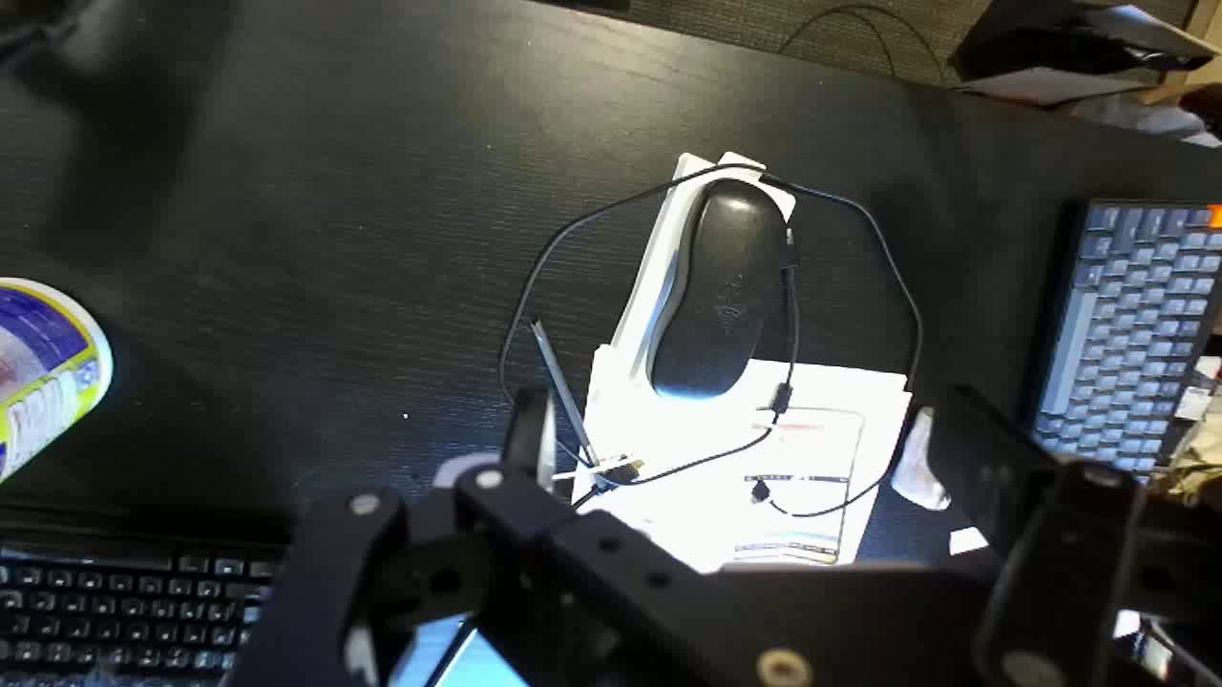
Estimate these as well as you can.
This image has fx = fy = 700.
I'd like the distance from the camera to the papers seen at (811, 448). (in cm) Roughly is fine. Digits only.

62

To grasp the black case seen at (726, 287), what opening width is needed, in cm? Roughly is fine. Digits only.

7

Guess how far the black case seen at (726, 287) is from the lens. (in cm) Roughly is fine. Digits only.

50

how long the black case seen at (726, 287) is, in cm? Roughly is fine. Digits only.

16

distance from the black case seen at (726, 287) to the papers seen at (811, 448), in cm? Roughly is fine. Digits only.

20

